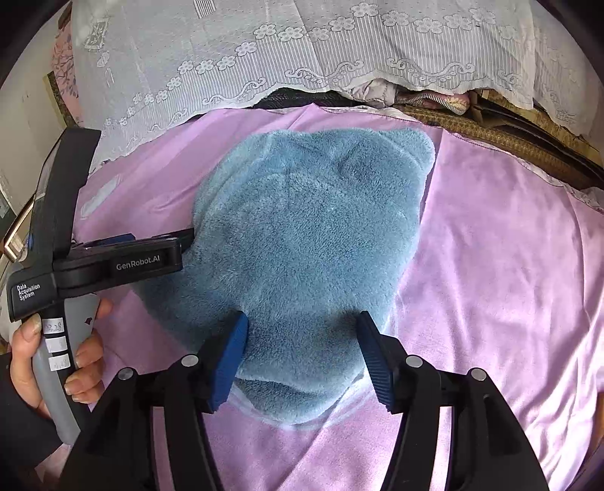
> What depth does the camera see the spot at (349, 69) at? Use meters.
0.355 m from the camera.
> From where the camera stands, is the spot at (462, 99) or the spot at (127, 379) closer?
The spot at (127, 379) is closest.
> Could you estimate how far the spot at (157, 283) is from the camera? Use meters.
I'd estimate 0.142 m.
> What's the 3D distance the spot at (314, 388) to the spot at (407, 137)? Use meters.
Estimated: 0.200 m.
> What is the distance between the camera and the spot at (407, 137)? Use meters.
Around 0.167 m.
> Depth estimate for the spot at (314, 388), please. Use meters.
Approximately 0.110 m.
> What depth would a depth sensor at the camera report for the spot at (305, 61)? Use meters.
About 0.370 m from the camera.
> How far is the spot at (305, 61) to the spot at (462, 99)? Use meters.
0.345 m or so.
